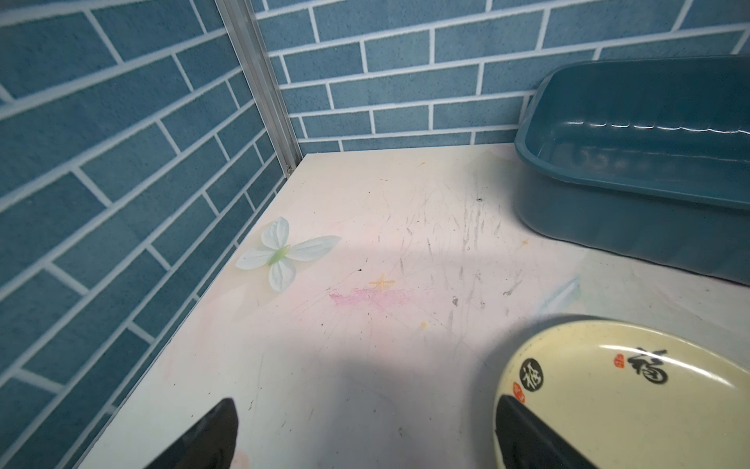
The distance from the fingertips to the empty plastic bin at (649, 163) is 36.9 cm.
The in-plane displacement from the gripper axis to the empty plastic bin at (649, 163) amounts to 29.4 cm to the right and 3.7 cm up.
